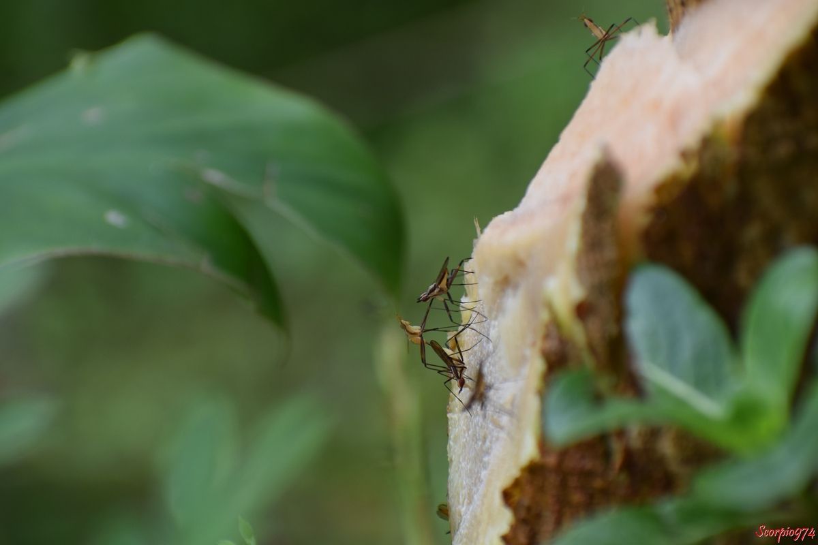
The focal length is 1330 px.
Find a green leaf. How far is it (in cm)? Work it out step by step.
Position in the image: (622, 412)
Endpoints: (542, 405), (776, 428)
Size in pixels = sqrt((776 - 542)**2 + (428 - 405)**2) = 235 px
True size ~ 3.5 cm
Distance from the camera = focal length * true size / size in pixels = 1330 * 3.5 / 235 = 19.8 cm
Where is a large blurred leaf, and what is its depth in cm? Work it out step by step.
Position in the image: (678, 340)
Endpoints: (639, 268), (720, 415)
Size in pixels = sqrt((720 - 639)**2 + (415 - 268)**2) = 168 px
True size ~ 2.7 cm
Distance from the camera = focal length * true size / size in pixels = 1330 * 2.7 / 168 = 21.4 cm
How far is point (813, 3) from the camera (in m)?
0.247
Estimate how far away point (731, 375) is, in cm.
20.7
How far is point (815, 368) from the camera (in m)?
0.228
